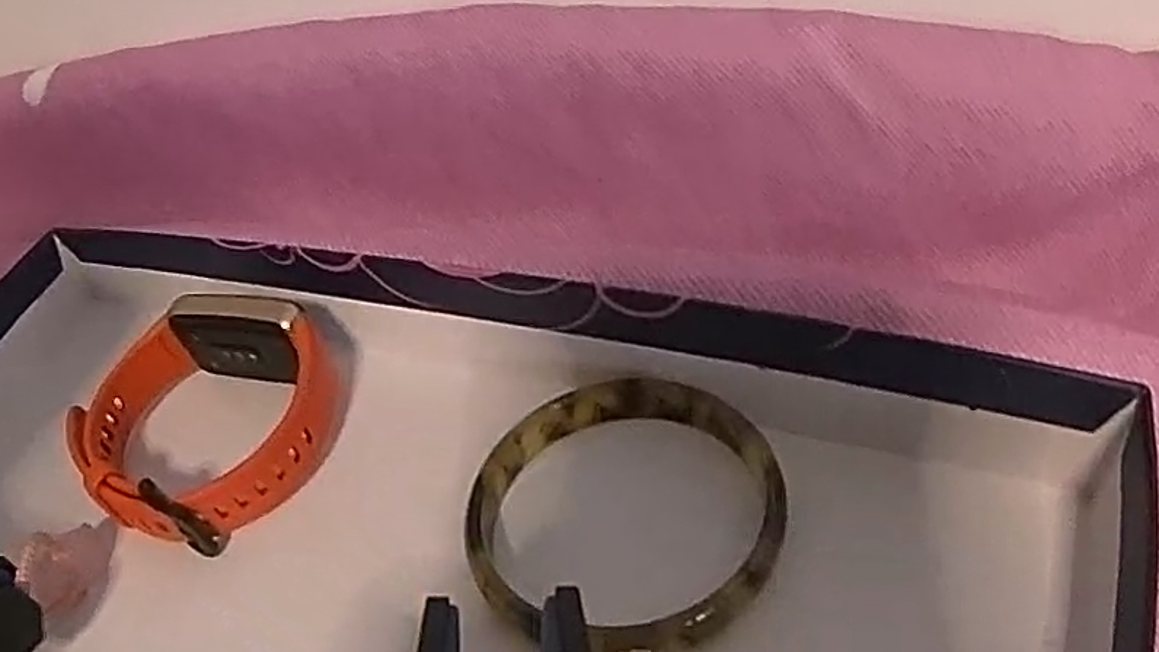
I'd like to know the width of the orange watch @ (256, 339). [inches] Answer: Approx. 2.6 in.
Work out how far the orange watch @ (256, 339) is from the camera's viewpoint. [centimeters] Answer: Approx. 21.1 cm.
